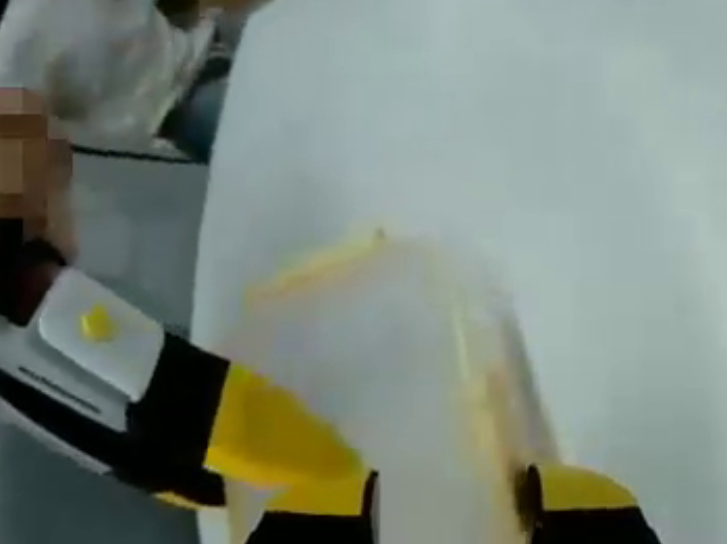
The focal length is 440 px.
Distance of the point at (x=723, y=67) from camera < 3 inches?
no
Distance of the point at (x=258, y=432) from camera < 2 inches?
no
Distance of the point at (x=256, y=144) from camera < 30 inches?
yes
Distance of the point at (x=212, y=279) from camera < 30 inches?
yes
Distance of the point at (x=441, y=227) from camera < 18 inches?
yes
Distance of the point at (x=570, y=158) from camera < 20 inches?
yes
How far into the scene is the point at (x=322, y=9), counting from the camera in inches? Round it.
17 inches
